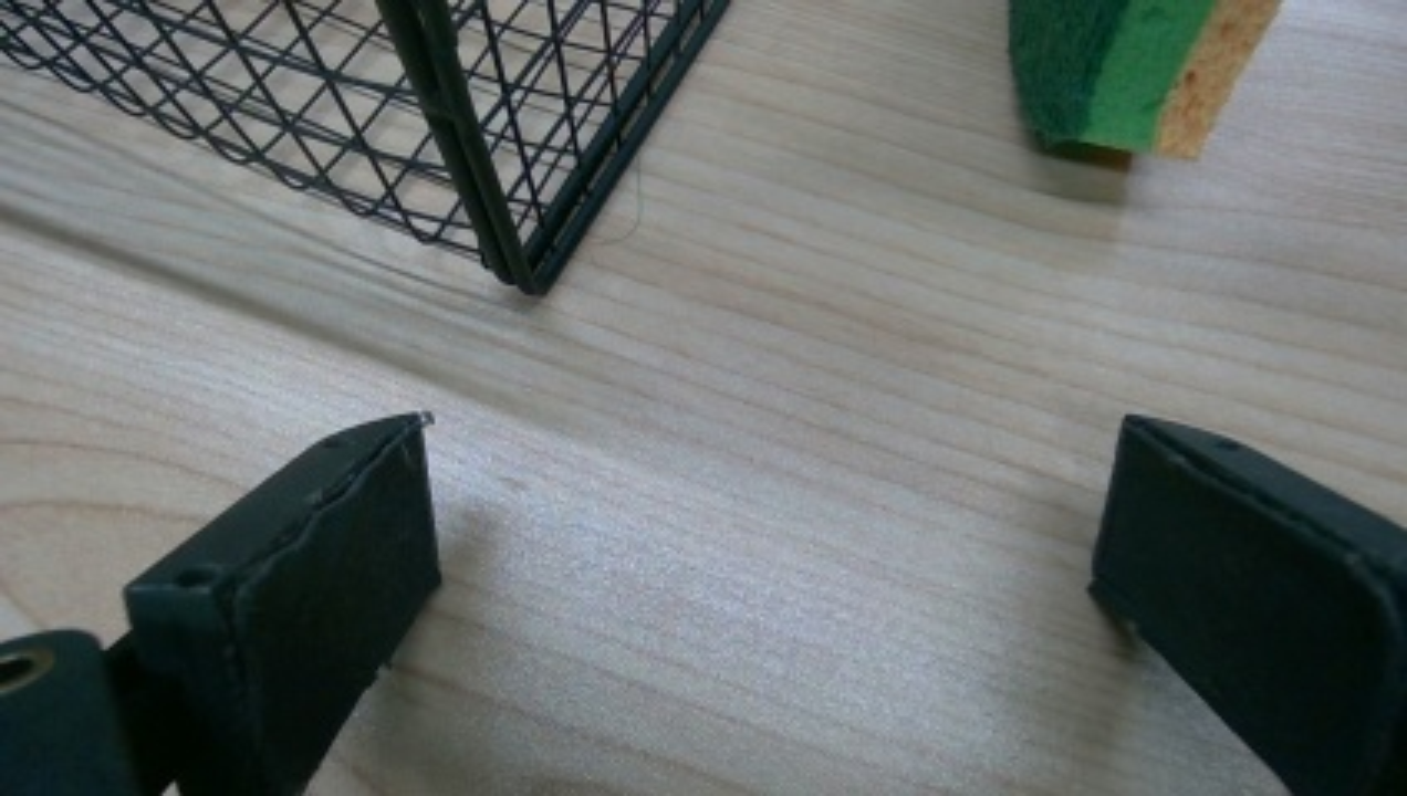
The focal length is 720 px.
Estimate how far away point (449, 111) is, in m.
0.082
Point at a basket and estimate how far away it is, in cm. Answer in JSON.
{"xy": [456, 114], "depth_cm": 8.2}
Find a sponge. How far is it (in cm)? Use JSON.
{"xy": [1126, 64], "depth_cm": 11.1}
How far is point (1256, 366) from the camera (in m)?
0.112
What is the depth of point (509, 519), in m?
0.102
